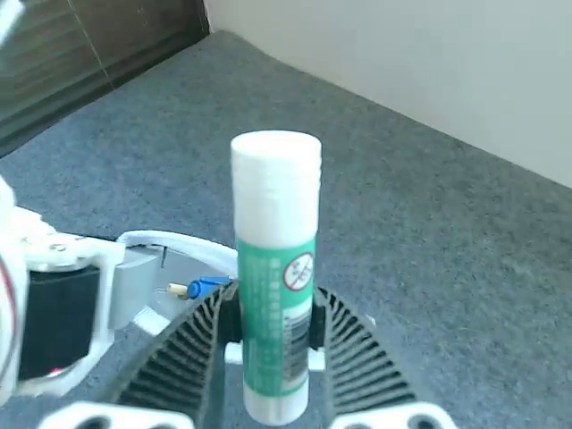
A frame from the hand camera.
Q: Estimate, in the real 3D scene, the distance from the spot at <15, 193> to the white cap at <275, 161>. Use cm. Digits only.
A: 54.1
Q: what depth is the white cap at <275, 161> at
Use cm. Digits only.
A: 9.4
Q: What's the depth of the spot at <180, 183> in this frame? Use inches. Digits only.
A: 19.5
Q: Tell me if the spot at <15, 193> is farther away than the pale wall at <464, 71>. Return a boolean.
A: True
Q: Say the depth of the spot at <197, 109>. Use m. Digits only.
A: 0.581
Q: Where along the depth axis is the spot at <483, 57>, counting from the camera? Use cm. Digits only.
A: 40.6
